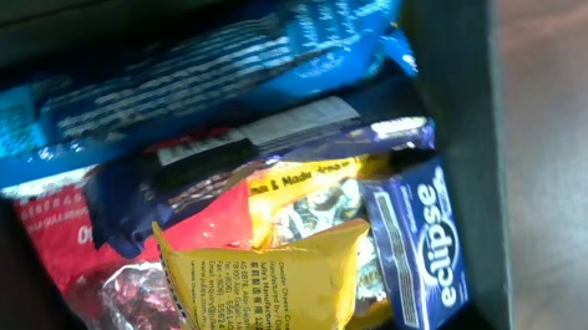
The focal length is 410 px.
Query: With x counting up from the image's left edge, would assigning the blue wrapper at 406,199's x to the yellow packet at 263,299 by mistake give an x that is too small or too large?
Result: too large
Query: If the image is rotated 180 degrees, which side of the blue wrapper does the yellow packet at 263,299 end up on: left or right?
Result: right
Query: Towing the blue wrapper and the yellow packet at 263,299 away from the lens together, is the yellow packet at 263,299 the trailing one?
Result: yes
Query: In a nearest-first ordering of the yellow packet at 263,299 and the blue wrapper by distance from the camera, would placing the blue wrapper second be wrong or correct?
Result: correct
